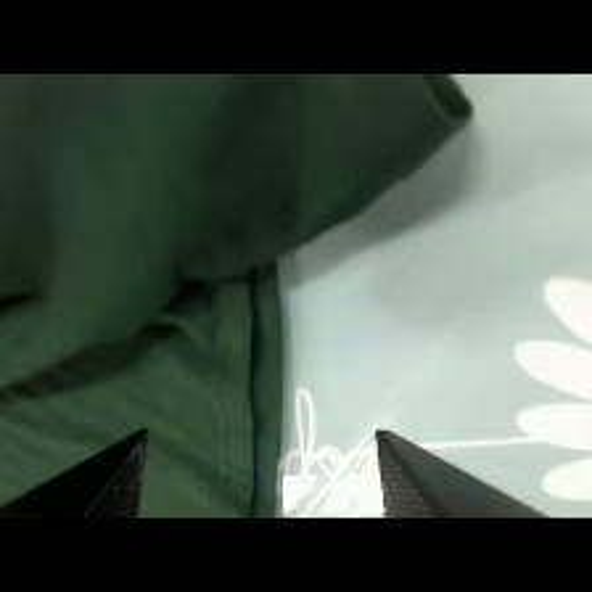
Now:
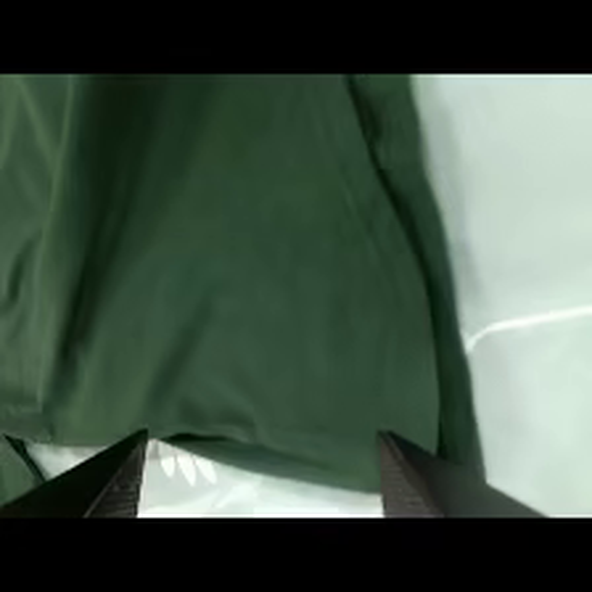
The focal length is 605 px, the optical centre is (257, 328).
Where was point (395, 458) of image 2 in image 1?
on the gripper
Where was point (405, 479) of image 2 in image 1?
on the gripper
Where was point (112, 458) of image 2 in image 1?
on the gripper
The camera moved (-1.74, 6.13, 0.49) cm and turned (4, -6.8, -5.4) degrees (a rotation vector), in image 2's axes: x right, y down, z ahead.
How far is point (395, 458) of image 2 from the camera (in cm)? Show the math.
Same point in image 1: it moves with the camera, so can't triangulate
Depth ≈ 17.6 cm
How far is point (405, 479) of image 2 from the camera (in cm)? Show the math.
Same point in image 1: it moves with the camera, so can't triangulate
Depth ≈ 16.8 cm
